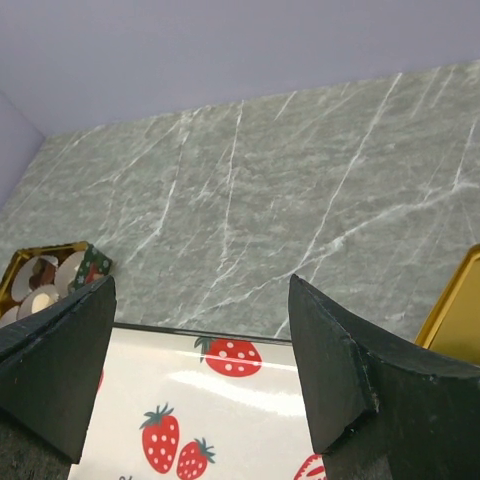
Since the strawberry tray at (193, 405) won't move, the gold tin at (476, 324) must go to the left in the image to meet it.
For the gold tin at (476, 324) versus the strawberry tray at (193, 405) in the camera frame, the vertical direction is up.
